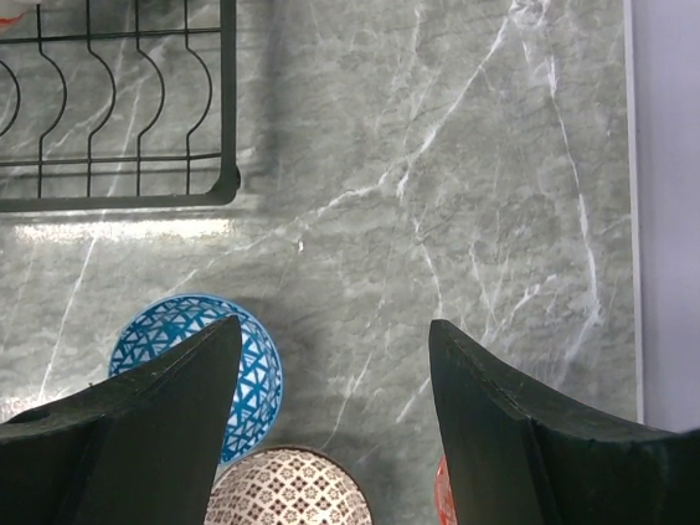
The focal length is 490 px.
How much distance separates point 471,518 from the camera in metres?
0.10

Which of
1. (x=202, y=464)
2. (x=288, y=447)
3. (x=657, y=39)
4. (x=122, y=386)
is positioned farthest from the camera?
(x=657, y=39)

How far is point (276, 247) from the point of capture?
38.0cm

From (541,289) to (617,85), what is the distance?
0.17 meters

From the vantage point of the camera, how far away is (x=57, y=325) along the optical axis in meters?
0.38

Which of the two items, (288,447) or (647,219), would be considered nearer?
(288,447)

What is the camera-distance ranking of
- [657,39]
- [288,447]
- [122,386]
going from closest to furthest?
[122,386] < [288,447] < [657,39]

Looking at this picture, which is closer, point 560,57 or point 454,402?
point 454,402

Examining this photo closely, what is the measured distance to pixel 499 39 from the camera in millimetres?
380

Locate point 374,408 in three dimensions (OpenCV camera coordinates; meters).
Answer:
(0.019, 0.115, 0.380)

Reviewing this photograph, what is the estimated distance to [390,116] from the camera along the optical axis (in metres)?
0.38

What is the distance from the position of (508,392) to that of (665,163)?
0.36 metres

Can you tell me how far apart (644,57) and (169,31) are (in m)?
0.37

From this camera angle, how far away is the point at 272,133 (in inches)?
14.94

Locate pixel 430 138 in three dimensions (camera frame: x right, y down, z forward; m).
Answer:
(0.062, -0.096, 0.380)

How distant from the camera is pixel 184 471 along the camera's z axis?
100mm

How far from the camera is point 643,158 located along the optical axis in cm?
38.1

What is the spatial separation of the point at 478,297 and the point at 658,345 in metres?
0.15

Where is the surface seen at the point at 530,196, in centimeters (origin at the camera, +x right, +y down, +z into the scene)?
(14.1, -5.1, 38.0)

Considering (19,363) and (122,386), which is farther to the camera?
(19,363)

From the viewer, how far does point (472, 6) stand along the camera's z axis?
380 mm

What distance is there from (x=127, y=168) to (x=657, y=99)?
0.41m

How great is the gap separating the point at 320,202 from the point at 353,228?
32mm
